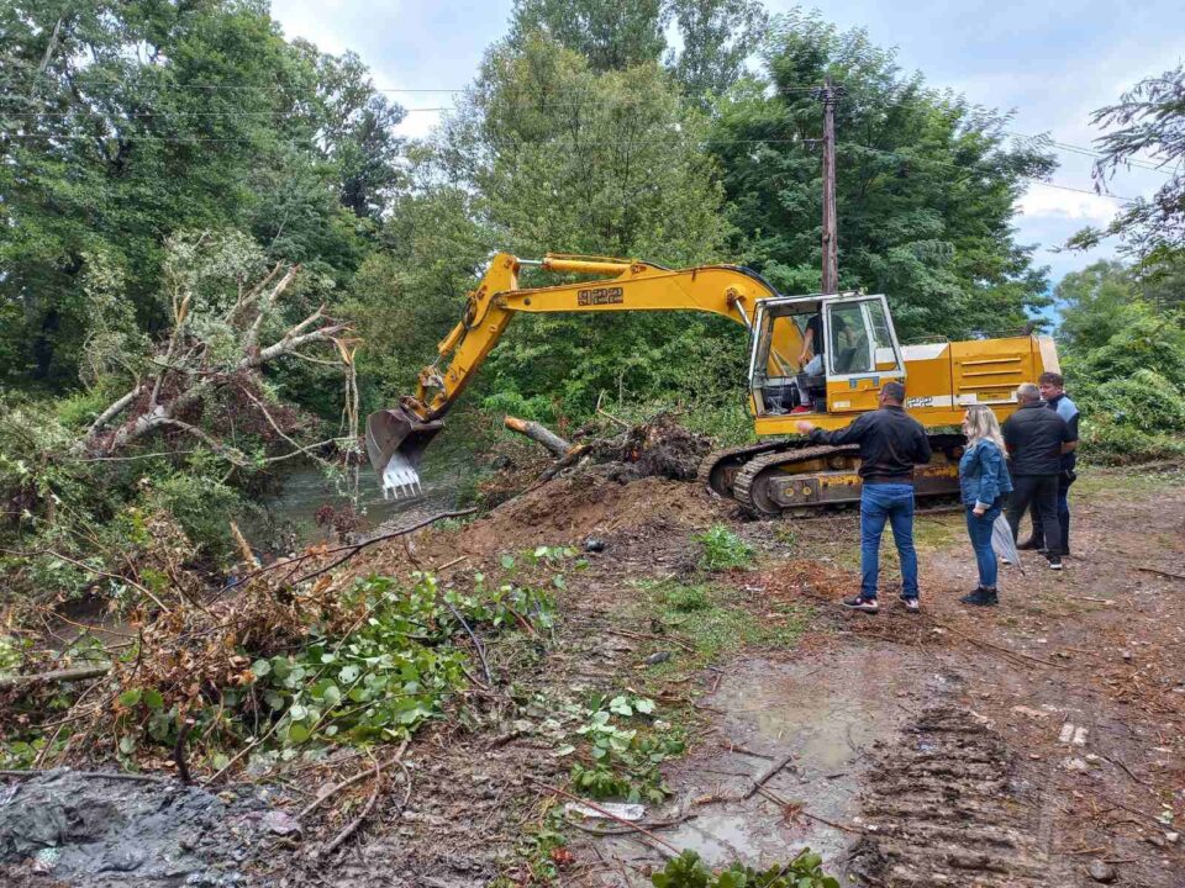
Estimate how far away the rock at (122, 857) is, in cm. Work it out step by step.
Opposite edges: (104, 859), (146, 858)
Physical size ≈ 15.5 cm
Size in the image = √((146 - 104)² + (859 - 858)²) = 42 px
Focal length ≈ 790 px
Distance from the camera = focal length · physical size / size in the image = 790 · 15.5 / 42 = 291.5 cm
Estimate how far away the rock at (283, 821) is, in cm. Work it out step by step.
Opposite edges: (260, 820), (302, 830)
Physical size ≈ 17.4 cm
Size in the image = √((302 - 260)² + (830 - 820)²) = 43 px
Distance from the camera = focal length · physical size / size in the image = 790 · 17.4 / 43 = 319.7 cm
